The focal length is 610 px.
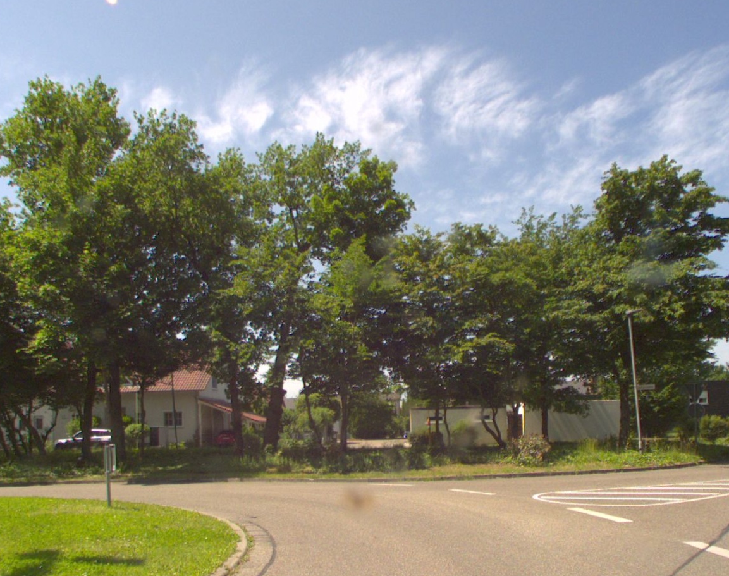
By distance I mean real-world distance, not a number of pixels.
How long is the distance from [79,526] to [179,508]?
2731 mm

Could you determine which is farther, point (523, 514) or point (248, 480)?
point (248, 480)

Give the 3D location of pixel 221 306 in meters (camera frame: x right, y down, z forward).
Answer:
(-5.39, 0.75, 23.29)

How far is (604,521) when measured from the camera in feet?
28.3

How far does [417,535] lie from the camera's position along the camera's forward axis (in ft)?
25.5

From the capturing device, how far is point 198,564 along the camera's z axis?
18.7 feet

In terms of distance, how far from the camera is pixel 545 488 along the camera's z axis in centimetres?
1325

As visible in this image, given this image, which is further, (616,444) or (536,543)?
(616,444)

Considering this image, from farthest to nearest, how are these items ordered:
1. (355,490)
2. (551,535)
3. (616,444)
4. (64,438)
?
(64,438) → (616,444) → (355,490) → (551,535)

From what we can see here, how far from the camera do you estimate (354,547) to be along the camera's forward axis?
6991 millimetres

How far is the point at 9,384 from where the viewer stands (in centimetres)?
2391

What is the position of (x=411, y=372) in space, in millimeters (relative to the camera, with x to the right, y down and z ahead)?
(1915, 3422, 24783)

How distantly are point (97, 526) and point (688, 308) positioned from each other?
19762 mm

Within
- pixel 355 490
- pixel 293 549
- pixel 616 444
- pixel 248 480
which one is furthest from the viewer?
pixel 616 444

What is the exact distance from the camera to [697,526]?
821 cm

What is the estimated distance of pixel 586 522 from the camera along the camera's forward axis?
8530 millimetres

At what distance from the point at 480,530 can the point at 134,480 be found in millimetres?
14179

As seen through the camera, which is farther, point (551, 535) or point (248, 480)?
point (248, 480)

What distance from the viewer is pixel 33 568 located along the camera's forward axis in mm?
5418

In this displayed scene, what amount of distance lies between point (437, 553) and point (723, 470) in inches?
568

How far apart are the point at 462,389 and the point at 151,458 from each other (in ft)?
45.1

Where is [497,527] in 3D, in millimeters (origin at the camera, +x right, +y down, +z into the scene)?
(1884, 3304, 8200)

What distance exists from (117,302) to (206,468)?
20.5ft
